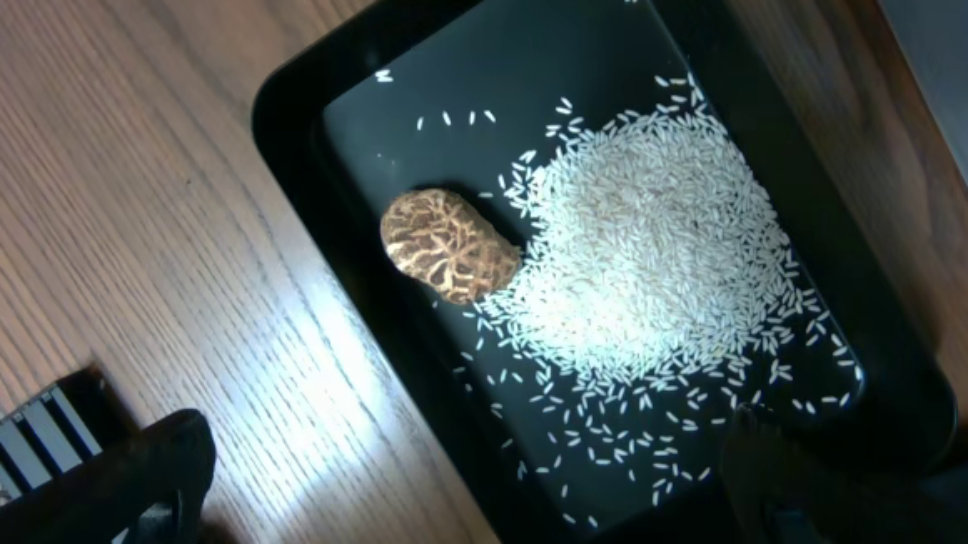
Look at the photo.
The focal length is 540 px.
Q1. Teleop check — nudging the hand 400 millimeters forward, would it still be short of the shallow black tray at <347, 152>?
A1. No

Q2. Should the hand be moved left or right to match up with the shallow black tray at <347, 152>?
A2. Left

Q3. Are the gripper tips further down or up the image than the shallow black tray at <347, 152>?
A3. Down

